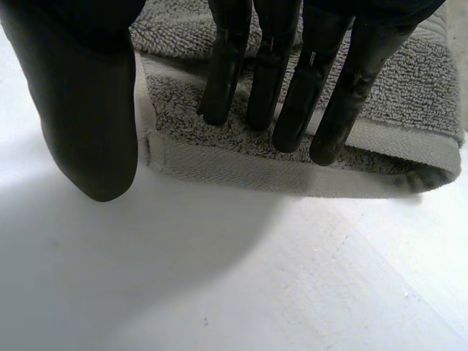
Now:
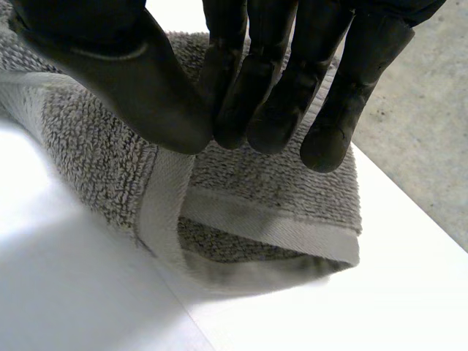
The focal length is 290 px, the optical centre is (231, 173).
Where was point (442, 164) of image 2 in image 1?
out of view
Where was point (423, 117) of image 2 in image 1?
out of view
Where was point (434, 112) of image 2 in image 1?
out of view
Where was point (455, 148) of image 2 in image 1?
out of view
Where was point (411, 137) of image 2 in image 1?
out of view
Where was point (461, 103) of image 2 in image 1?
out of view
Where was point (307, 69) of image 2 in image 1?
moved
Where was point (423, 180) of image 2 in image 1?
out of view
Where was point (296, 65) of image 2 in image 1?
moved
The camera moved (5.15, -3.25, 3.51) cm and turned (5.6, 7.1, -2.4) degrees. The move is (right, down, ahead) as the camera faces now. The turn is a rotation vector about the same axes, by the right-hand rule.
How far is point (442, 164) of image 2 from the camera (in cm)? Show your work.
Match in image 1: out of view, so can't triangulate
Estimated depth: about 51.7 cm
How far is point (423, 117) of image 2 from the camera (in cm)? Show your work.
Match in image 1: out of view, so can't triangulate
Estimated depth: about 51.7 cm
